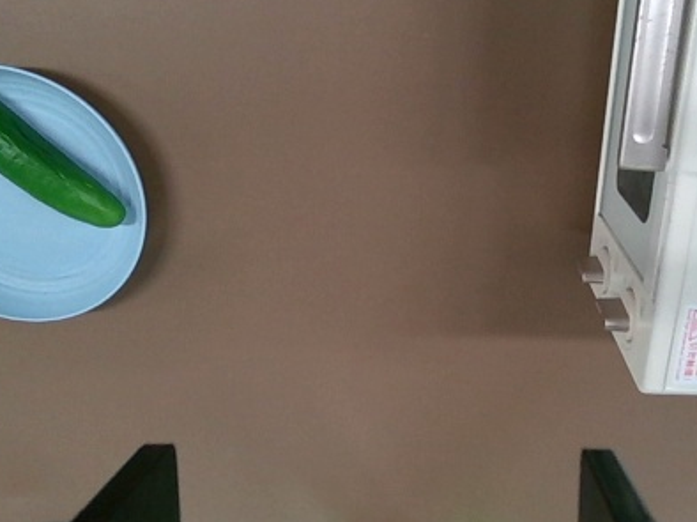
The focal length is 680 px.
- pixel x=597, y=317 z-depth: 62.0cm
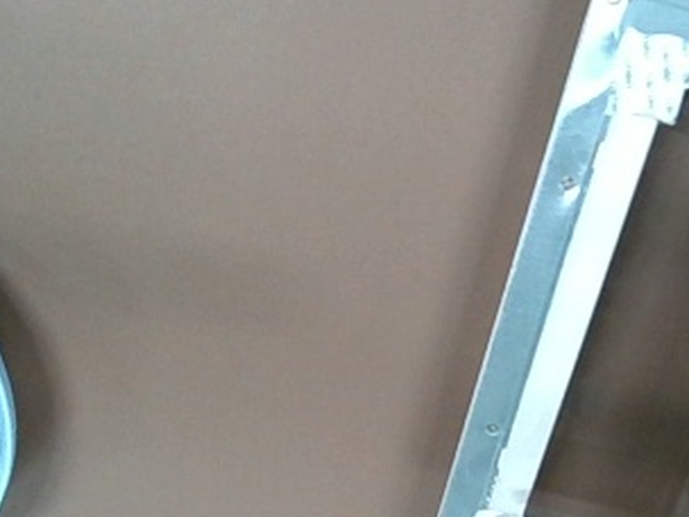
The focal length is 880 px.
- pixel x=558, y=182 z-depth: 37.2cm
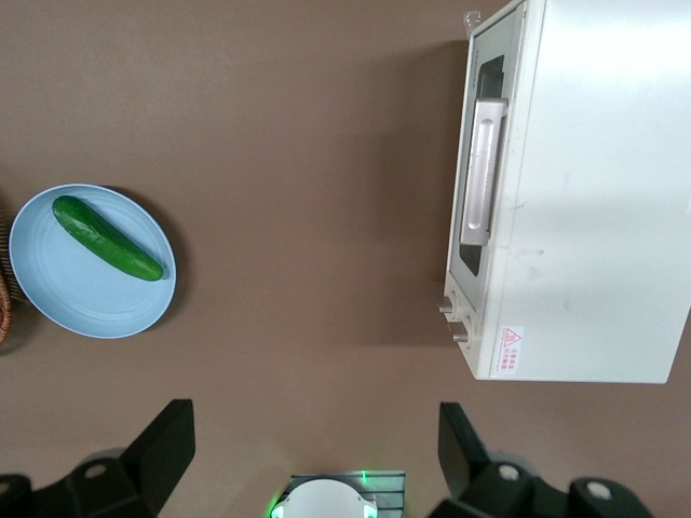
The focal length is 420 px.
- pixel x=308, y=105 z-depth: 53.8cm
